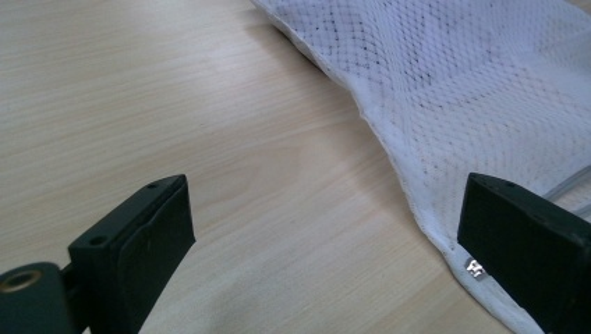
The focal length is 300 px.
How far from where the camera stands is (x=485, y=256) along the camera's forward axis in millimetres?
87

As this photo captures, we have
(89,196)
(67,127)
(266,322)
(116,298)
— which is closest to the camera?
(116,298)

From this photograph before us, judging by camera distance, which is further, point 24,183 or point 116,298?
point 24,183

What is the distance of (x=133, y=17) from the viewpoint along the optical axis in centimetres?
25.9

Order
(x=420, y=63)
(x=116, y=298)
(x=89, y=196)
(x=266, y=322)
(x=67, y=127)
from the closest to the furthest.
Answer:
1. (x=116, y=298)
2. (x=266, y=322)
3. (x=89, y=196)
4. (x=67, y=127)
5. (x=420, y=63)

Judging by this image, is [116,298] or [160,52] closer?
[116,298]

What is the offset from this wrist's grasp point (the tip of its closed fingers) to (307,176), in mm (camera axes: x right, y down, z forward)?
(-2, -2, 74)

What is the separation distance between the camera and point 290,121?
0.210 metres

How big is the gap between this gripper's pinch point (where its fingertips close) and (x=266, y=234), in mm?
63

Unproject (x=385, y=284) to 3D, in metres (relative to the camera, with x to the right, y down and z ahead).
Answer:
(0.046, 0.061, 0.155)

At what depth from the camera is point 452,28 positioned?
244 mm

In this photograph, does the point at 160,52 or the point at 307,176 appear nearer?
the point at 307,176

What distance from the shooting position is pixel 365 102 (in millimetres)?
182

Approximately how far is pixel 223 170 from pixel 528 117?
21.6 cm

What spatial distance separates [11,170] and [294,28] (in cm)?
20.3

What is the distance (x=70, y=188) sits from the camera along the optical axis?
6.57 inches

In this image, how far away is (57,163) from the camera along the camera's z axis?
0.573ft

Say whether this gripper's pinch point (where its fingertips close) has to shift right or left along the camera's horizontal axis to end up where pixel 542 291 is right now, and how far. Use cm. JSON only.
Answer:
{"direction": "right", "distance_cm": 4.7}

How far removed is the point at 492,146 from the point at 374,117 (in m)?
0.082

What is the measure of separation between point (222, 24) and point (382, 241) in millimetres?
225

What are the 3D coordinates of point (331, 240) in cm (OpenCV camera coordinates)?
(1.9, 4.0, 16.6)

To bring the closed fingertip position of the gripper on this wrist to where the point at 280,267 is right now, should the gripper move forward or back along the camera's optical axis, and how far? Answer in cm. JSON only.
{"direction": "forward", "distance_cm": 4.1}

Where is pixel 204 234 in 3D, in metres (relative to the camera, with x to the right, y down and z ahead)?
(-0.049, 0.036, 0.161)

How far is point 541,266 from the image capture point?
0.226 ft

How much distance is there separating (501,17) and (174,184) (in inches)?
12.01

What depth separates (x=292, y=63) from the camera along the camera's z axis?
246mm

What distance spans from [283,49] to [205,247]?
0.176 meters
